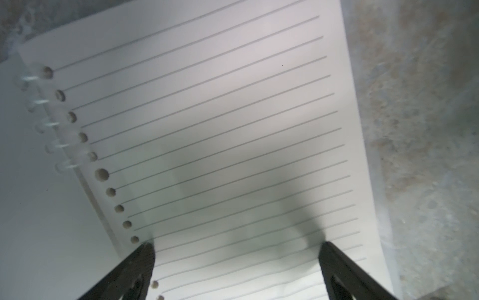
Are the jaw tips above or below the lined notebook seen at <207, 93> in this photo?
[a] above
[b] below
[b]

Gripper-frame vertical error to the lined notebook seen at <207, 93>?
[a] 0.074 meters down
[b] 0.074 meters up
[b]

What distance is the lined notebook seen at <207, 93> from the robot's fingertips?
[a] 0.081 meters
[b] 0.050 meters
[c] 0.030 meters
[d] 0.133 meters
[a]

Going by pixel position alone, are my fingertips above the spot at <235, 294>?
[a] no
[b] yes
[b]

